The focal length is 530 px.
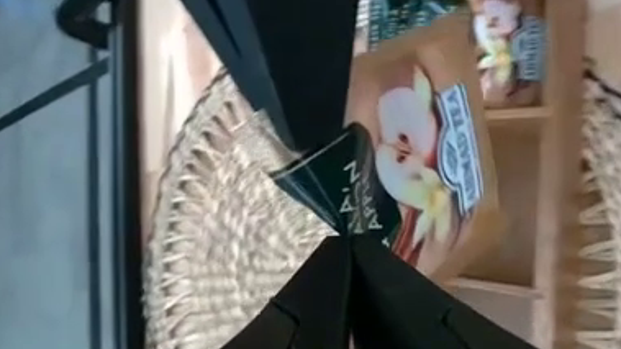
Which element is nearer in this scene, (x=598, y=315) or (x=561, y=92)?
(x=561, y=92)

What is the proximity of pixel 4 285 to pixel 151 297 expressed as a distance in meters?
2.27

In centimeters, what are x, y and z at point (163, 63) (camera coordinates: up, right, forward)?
(10.1, -13.4, 47.9)

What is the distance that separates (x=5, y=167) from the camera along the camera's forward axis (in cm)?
244.4

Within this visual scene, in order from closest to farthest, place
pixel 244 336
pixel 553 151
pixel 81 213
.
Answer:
1. pixel 244 336
2. pixel 553 151
3. pixel 81 213

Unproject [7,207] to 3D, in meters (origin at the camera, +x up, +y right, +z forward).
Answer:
(-0.150, -1.387, 2.393)

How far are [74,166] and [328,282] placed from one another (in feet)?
7.29

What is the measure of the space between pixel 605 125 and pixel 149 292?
35.6cm

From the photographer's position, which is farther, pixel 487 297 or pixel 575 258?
pixel 487 297

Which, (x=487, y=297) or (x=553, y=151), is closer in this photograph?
(x=553, y=151)

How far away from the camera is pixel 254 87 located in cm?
9.7

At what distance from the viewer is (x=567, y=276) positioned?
9.39 inches

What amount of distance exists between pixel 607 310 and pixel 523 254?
0.04 metres

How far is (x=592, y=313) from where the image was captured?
9.88 inches

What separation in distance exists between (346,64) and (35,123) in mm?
2566

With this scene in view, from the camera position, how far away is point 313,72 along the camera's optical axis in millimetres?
94

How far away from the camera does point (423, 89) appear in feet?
0.41

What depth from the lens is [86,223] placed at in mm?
1995

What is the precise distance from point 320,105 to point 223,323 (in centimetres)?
32.3

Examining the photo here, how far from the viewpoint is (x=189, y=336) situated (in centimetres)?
40.7

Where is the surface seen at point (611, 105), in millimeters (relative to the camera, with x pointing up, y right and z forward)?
(33, 145, 256)

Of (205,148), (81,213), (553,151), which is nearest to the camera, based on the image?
(553,151)

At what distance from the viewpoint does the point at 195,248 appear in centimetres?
41.6
